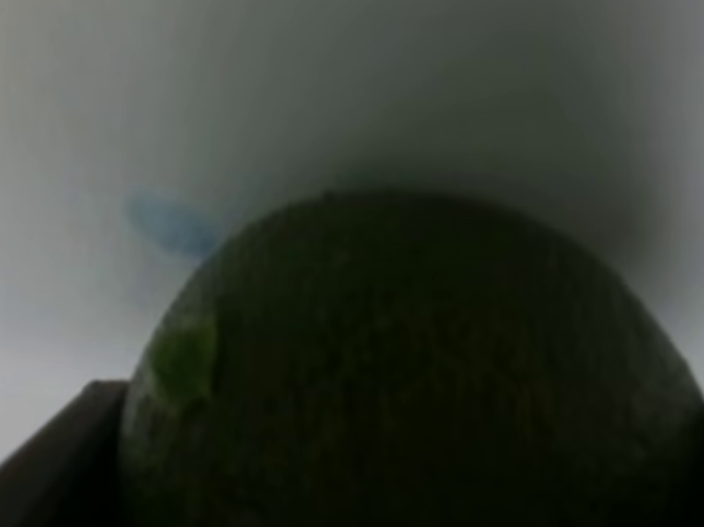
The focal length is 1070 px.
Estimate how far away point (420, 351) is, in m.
0.095
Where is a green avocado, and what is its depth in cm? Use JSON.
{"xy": [395, 381], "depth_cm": 9.3}
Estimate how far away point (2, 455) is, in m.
0.172
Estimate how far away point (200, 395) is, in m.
0.096
